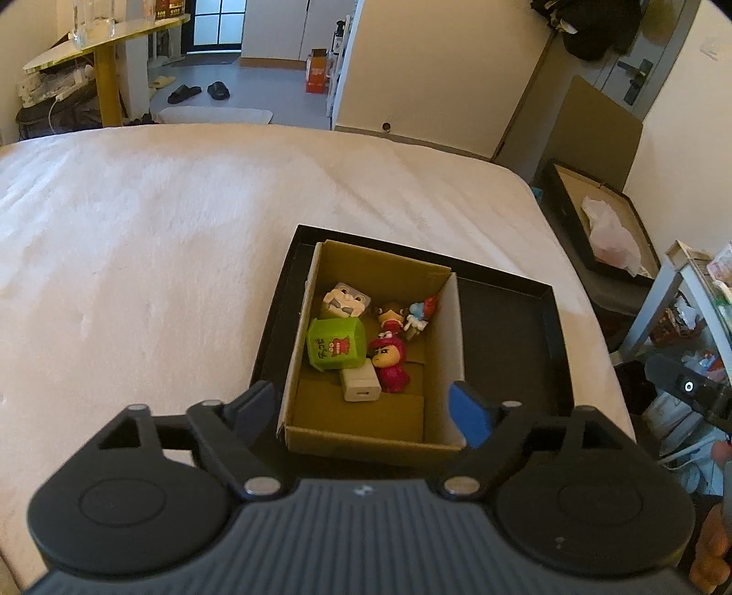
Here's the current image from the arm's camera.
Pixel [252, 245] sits 0.468 meters from the camera.
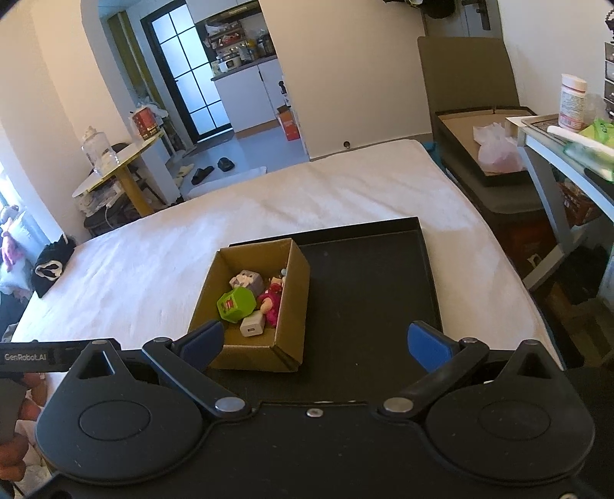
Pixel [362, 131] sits 1.781 meters from the camera.
